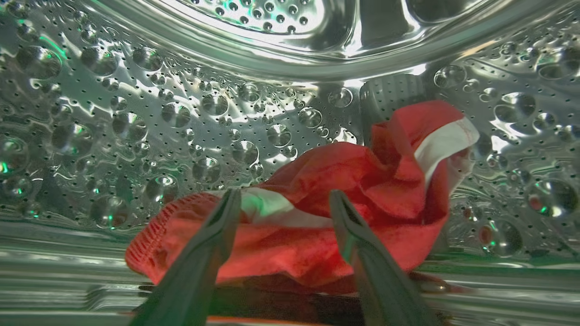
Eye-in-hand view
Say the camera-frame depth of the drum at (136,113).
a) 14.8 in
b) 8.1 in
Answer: b
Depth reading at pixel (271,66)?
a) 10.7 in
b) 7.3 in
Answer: a
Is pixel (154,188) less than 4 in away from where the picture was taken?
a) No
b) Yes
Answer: a
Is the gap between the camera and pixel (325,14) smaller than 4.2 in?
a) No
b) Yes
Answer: a
